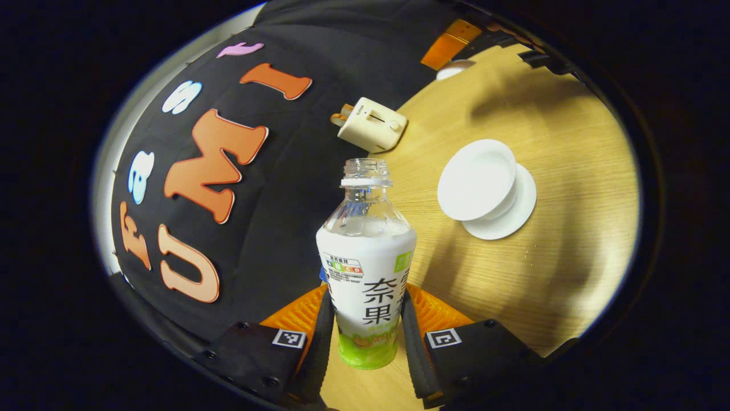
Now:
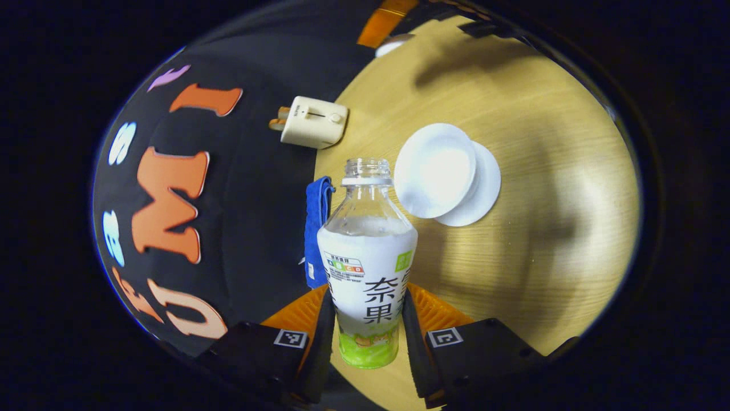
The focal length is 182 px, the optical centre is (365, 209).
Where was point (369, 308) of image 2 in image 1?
moved
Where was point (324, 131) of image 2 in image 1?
[381, 136]
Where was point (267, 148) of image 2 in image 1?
[323, 139]
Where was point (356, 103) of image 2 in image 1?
[415, 116]
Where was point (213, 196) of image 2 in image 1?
[261, 168]
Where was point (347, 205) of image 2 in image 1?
moved
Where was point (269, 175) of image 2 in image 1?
[318, 165]
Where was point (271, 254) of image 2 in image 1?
[295, 238]
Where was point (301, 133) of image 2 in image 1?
[359, 132]
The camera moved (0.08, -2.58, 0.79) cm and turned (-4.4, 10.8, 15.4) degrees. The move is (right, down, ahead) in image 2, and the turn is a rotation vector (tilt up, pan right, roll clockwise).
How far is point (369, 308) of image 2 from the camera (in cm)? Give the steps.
Same point in image 1: it moved, so can't triangulate
Depth: about 9.5 cm
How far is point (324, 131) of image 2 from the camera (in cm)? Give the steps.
Same point in image 1: (381, 136)
Lens distortion: too large to triangulate
Depth: about 40.0 cm
